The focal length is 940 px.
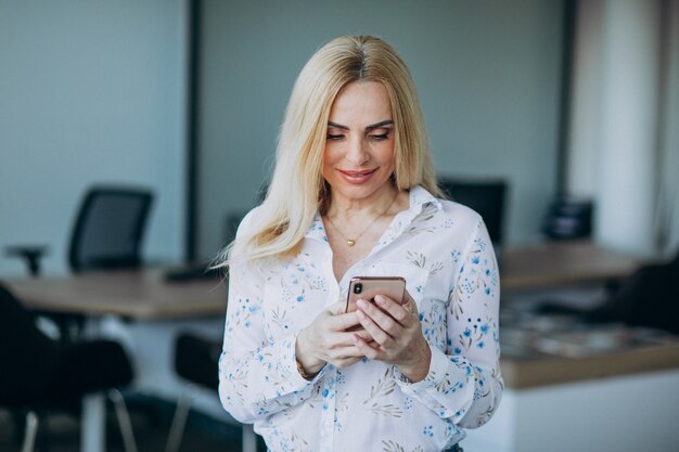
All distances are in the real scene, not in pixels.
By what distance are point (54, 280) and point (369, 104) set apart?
3.05 m

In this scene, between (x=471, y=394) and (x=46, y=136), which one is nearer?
(x=471, y=394)

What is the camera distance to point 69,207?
21.0 ft

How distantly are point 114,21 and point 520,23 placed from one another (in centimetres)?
390

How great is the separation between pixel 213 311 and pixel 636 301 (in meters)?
1.90

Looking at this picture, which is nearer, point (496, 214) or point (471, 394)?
point (471, 394)

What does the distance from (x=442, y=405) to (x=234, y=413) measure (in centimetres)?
38

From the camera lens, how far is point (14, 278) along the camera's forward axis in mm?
4379

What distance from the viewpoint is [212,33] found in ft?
22.5

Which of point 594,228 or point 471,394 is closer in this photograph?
point 471,394

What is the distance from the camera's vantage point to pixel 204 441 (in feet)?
15.7

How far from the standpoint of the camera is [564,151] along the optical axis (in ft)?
29.4

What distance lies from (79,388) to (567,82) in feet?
21.8

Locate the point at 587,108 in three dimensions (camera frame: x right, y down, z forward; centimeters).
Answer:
(231, -109, 880)

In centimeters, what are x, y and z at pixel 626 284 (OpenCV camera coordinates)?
(131, 27, 432)

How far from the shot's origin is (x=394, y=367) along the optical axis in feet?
5.28

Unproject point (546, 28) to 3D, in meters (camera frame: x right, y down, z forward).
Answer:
(1.93, -1.85, 8.84)

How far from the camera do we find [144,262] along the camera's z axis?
641 centimetres

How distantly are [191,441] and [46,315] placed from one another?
38.7 inches

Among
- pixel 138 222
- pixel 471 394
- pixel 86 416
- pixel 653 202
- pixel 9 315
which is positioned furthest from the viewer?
pixel 653 202

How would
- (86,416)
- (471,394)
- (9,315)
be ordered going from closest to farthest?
(471,394), (9,315), (86,416)

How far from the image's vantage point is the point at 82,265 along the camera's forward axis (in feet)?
17.4

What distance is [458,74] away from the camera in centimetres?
827
